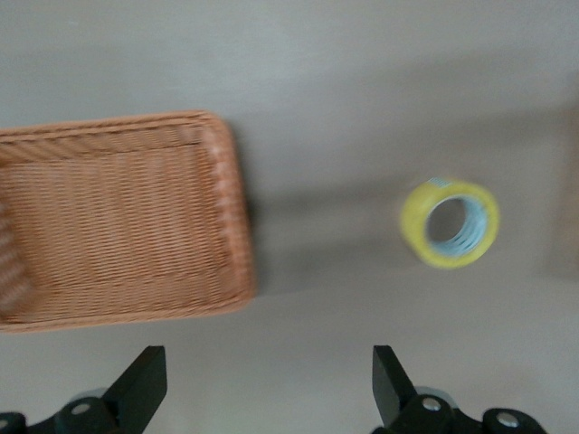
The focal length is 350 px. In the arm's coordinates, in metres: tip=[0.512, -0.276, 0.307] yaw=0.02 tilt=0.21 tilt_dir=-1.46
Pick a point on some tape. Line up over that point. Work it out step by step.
Tape: at (457, 252)
Where the gripper would land: (279, 199)
Offset right in the image: about 0.228 m
Offset up in the image: about -0.068 m
Image right, in the arm's axes = (cos(yaw), sin(yaw)) = (cos(0.02), sin(0.02)) = (1.000, 0.020)
Image up, in the arm's axes = (-sin(yaw), cos(yaw)) = (-0.020, 1.000)
Move = offset right * image right + offset up * image up = 0.228 * (1.000, 0.020) + (-0.068) * (-0.020, 1.000) = (0.229, -0.063) m
Goal = tip + move = (0.512, -0.276) + (0.229, -0.063) = (0.741, -0.339) m
Distance to move = sqrt(0.229^2 + (-0.063)^2) = 0.238 m
Lined up before moving (within 0.02 m)? 0.238 >= 0.02, so no
